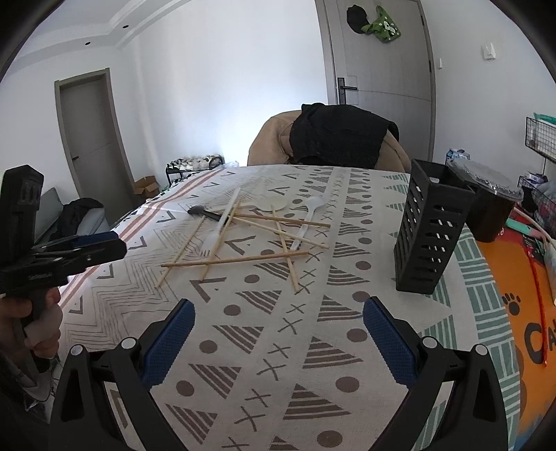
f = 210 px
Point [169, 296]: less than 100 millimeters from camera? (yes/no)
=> No
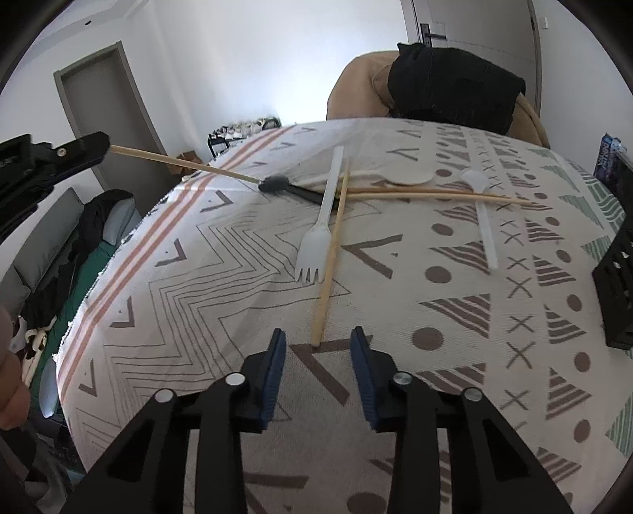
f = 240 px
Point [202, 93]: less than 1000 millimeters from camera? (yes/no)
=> No
